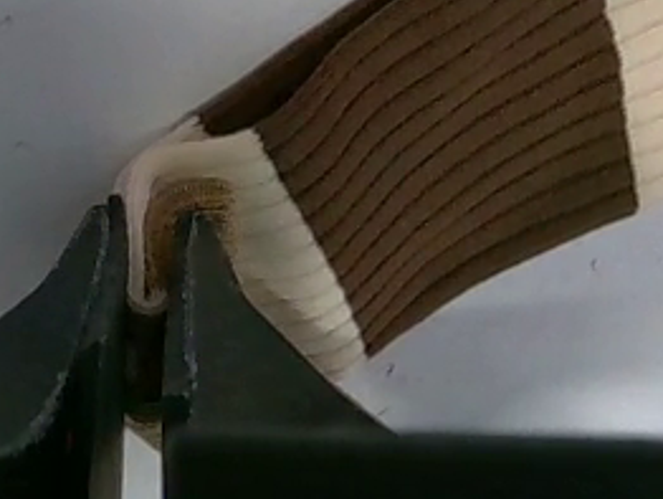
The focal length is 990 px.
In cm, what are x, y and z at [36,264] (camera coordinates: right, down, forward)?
(-4.7, 0.3, 15.5)

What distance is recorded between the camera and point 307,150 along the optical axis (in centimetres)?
16.2

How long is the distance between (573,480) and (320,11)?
5.06 inches

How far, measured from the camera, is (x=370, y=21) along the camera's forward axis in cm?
15.8

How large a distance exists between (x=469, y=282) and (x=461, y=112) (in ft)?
0.130

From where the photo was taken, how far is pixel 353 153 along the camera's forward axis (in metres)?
0.167

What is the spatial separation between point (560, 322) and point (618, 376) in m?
0.041

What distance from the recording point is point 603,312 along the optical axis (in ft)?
0.843

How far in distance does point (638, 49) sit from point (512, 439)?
16.4cm

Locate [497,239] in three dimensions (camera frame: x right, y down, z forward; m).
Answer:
(0.031, -0.003, 0.197)

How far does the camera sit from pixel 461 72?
0.170 m

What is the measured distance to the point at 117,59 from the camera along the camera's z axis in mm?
141

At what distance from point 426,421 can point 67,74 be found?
13.7cm

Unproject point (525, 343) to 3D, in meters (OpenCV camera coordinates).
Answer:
(0.045, 0.021, 0.246)

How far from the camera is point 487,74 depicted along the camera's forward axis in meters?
0.173

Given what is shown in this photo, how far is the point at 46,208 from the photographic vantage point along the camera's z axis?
0.490 ft

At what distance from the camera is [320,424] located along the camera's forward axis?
0.260 ft
